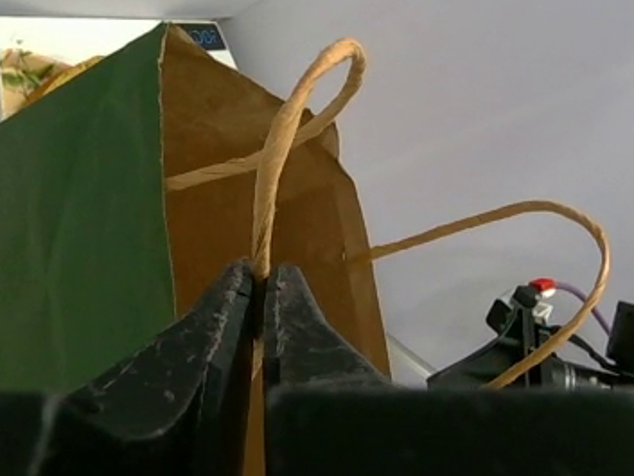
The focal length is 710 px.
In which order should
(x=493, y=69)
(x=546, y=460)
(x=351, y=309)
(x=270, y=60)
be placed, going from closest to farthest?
(x=546, y=460), (x=351, y=309), (x=493, y=69), (x=270, y=60)

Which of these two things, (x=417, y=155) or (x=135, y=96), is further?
(x=417, y=155)

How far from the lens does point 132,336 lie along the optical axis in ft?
0.68

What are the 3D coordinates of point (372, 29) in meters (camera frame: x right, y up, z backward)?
(0.063, 0.238, -0.798)

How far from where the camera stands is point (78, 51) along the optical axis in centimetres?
59.7

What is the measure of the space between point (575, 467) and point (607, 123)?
766 mm

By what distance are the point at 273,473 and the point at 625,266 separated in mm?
803

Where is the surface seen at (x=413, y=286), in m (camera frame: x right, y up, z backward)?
(0.116, -0.058, -0.864)

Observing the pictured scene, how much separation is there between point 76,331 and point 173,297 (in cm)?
4.0

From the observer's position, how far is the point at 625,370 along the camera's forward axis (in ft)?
2.00

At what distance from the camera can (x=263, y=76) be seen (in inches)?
34.03

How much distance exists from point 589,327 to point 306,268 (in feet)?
1.86

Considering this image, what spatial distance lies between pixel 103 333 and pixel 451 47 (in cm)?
64.1

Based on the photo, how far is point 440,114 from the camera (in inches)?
31.28

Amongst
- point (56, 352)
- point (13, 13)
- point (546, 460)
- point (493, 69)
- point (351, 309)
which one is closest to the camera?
point (546, 460)

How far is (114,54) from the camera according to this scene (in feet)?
0.81

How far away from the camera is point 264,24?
0.85 metres

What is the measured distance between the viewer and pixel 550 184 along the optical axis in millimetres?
770

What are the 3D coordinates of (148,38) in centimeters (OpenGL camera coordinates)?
(-5.9, 7.0, -24.1)

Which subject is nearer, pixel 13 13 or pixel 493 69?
pixel 13 13

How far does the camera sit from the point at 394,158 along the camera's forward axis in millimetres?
829

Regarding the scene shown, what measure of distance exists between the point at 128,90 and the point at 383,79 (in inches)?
23.86

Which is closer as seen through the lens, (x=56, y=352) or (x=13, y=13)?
(x=56, y=352)
